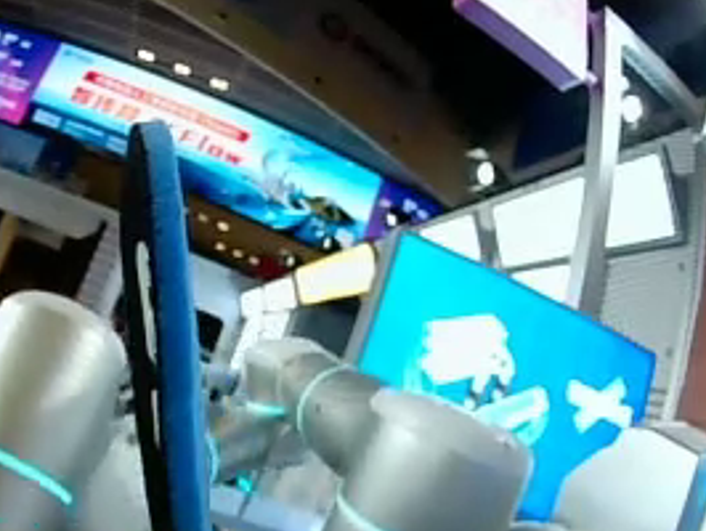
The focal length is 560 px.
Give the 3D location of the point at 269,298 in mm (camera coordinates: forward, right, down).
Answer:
(6648, -995, 396)

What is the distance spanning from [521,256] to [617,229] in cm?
84.1

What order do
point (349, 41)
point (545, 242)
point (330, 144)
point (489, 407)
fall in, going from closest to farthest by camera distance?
point (489, 407), point (545, 242), point (349, 41), point (330, 144)

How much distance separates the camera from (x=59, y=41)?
5803 millimetres

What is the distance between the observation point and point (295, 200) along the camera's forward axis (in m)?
6.637

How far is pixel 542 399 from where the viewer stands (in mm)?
1656

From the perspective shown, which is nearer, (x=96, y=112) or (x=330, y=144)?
(x=96, y=112)

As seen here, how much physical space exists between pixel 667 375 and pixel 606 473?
2326 millimetres

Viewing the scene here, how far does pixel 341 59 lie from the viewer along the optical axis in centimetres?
543.0

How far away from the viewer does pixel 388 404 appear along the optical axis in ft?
1.258

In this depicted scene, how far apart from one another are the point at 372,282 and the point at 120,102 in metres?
5.494

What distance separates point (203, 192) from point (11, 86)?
272.5 centimetres

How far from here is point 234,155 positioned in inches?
253.46

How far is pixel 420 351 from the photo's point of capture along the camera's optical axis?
1600 mm

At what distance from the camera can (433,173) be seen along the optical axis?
5.908 meters

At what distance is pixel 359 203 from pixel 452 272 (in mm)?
5230

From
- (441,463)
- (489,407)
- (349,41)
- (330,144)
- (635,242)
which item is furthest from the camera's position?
(330,144)

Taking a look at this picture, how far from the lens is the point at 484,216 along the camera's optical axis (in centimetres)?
416.4

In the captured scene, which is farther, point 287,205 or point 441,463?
point 287,205

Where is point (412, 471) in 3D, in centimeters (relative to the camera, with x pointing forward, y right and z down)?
(34.2, 4.2, 12.9)

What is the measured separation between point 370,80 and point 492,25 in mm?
3676

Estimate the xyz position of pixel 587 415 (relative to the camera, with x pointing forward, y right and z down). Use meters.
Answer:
(1.685, 0.791, 0.453)

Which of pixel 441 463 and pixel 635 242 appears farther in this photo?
pixel 635 242
